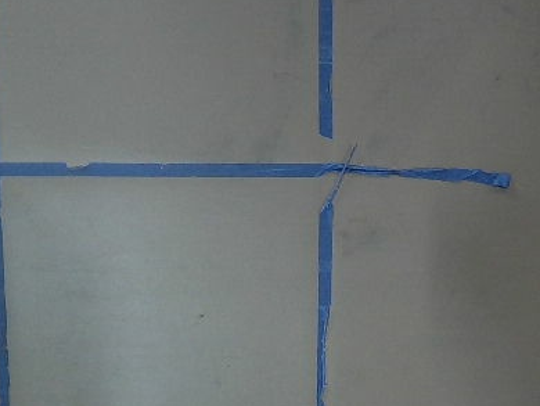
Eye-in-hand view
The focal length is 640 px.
Query: Please tell me the depth of point [154, 373] as seen from the camera. A rough figure will do. Answer in a sentence.
Result: From the viewpoint of this photo, point [154, 373] is 49cm away.
Query: Please tell me the depth of point [526, 391] as seen from the camera. A rough figure will do. Answer in a sentence.
Result: From the viewpoint of this photo, point [526, 391] is 47cm away.
Query: Please tell me the depth of point [364, 17] as seen from the camera. A rough figure will do. Answer in a sentence.
Result: From the viewpoint of this photo, point [364, 17] is 47cm away.
Query: Please tell me the depth of point [176, 258] as seen from the camera. A rough figure will do. Answer in a sentence.
Result: From the viewpoint of this photo, point [176, 258] is 49cm away.
Query: Please tell me the depth of point [9, 189] as seen from the camera. A rough figure will do. Answer in a sentence.
Result: From the viewpoint of this photo, point [9, 189] is 49cm away.
Query: Please tell me the depth of point [366, 286] as seen from the camera. A rough figure will do. Answer in a sentence.
Result: From the viewpoint of this photo, point [366, 286] is 48cm away.
Query: Give the depth of point [464, 347] relative to the camera. A rough figure will do. Answer in a sentence.
Result: In camera coordinates, point [464, 347] has a depth of 47cm.
